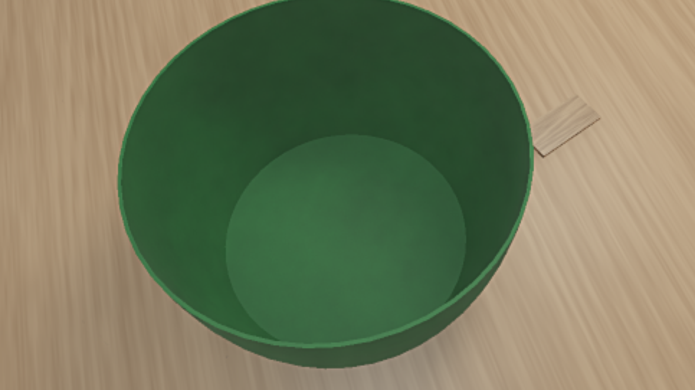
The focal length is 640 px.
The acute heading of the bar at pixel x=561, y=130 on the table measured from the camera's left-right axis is 34 deg.
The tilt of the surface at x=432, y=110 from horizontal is 75 deg.
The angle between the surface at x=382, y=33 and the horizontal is 86 deg.
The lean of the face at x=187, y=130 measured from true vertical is 8 deg.
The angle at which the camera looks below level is 62 deg.
